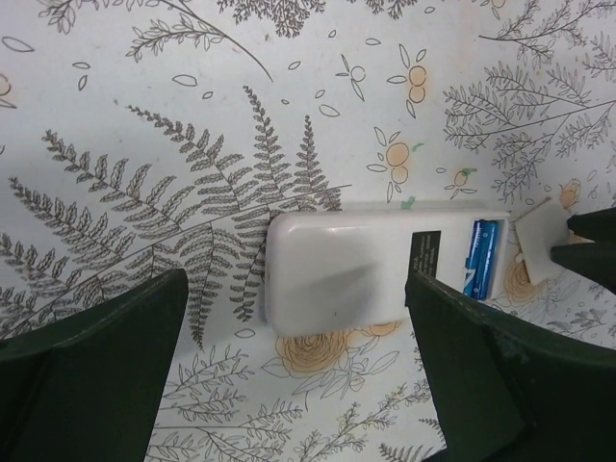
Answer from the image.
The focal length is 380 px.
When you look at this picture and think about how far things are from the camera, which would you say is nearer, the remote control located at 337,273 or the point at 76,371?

point at 76,371

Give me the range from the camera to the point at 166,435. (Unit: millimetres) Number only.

170

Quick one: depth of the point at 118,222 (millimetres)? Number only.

142

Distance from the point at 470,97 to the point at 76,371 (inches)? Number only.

7.8

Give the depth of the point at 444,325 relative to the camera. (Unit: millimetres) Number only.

113

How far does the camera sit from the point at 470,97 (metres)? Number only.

0.188

